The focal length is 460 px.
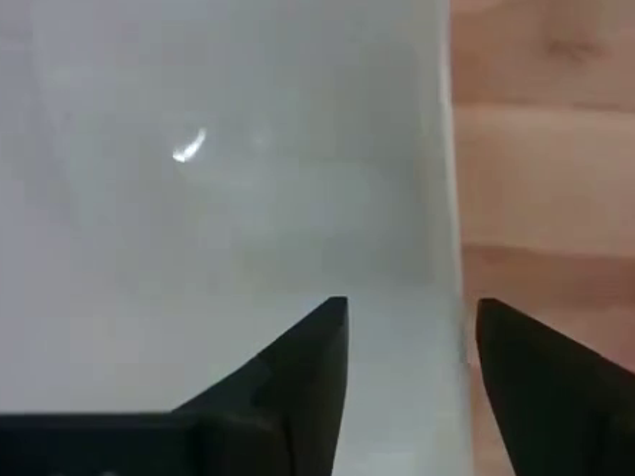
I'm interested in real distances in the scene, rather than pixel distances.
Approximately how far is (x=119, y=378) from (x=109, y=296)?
4.1 cm

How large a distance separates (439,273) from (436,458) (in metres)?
0.086

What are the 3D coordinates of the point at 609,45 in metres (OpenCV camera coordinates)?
(0.092, -0.061, 0.135)

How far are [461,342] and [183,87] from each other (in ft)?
0.465

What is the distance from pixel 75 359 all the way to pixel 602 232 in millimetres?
226

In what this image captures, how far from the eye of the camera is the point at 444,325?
0.178 meters

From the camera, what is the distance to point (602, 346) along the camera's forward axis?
164 mm

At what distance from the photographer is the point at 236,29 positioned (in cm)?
16.3

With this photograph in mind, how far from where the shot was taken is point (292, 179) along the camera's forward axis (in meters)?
0.175

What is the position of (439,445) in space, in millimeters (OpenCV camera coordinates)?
(53, 89, 194)

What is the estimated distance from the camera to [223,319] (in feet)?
0.661

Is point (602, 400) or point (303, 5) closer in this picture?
point (602, 400)

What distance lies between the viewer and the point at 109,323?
0.211 m

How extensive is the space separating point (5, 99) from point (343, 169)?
5.12 inches

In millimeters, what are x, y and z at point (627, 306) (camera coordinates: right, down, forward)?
(114, 25, 157)

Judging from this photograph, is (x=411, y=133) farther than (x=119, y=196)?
No

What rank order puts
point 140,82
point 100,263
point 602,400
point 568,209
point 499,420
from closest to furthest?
point 602,400 → point 499,420 → point 568,209 → point 140,82 → point 100,263

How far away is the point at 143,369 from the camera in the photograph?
21.7 cm

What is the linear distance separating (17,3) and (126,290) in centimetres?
11.2

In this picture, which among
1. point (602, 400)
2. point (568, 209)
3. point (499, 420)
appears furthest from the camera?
point (568, 209)

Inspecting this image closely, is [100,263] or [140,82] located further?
[100,263]

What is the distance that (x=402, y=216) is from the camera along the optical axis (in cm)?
16.9

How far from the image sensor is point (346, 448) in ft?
0.683
